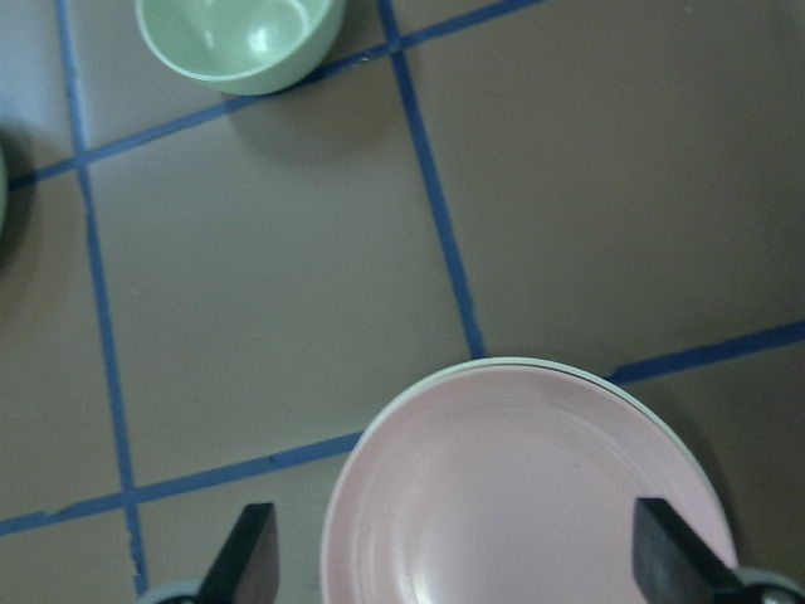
(1) Is the pink plate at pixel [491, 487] leftward or rightward of the gripper? Answer in JSON.
Solution: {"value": "right"}
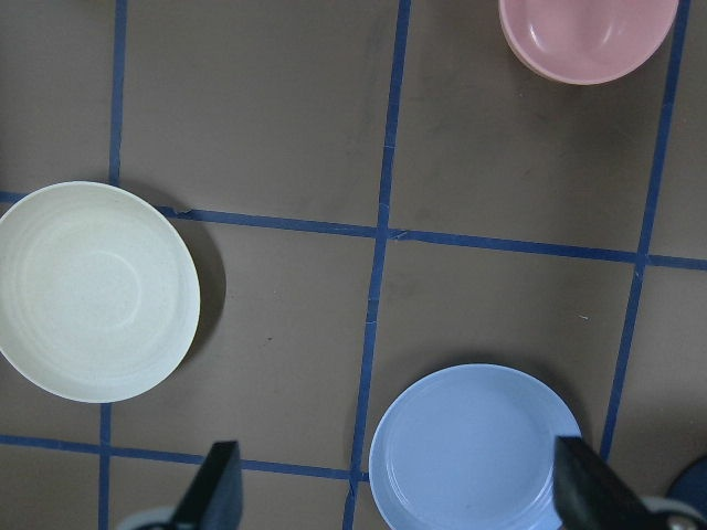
(2) Is the blue plate at pixel [462, 447] leftward or rightward of the gripper? Answer in JSON.
Solution: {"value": "right"}
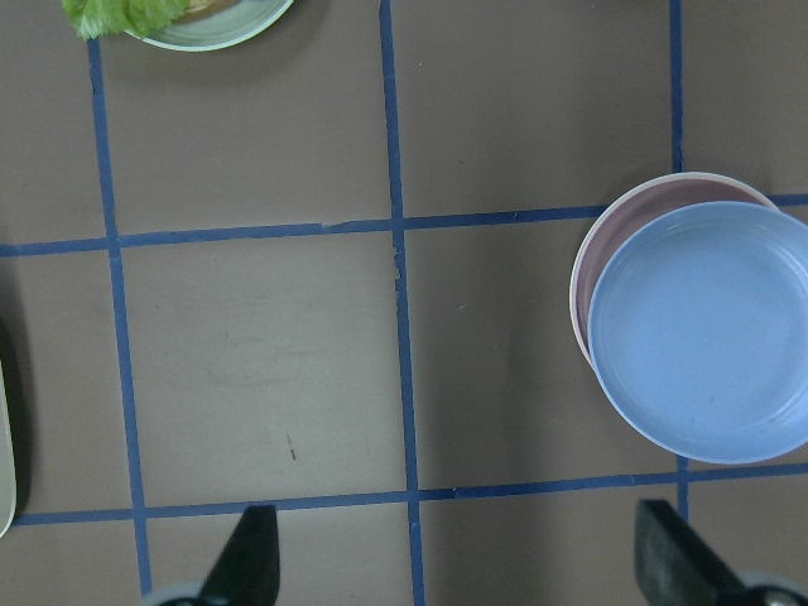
(3) Is the blue plate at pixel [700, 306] leftward or rightward of the gripper? Answer in JSON.
Solution: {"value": "right"}
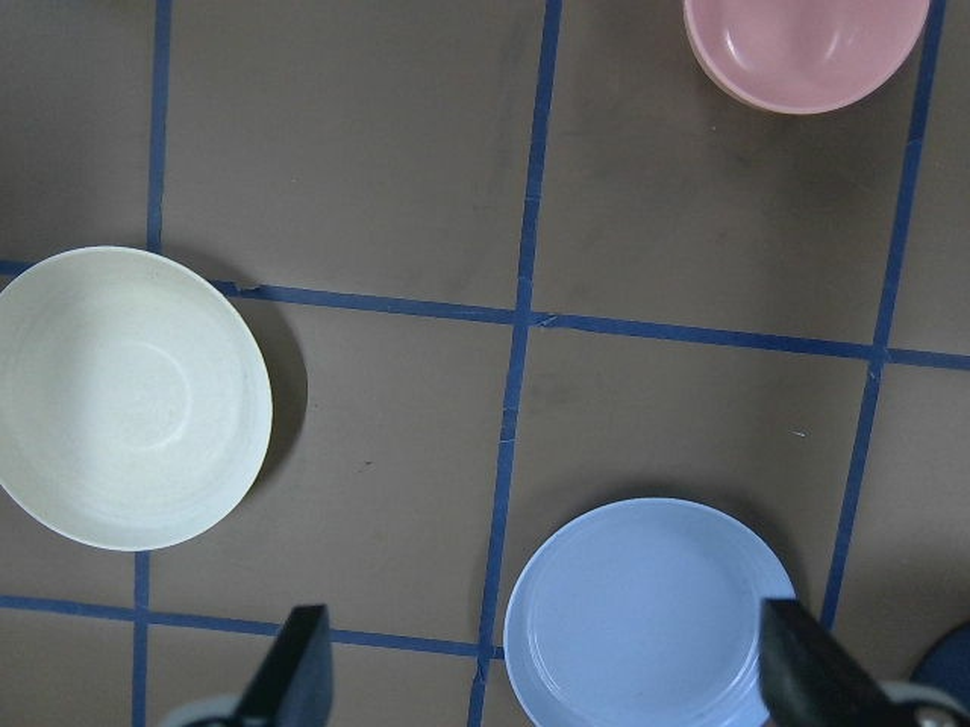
(4) Is the pink plate at pixel [790, 56] leftward or rightward of the gripper? Answer in JSON.
Solution: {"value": "right"}
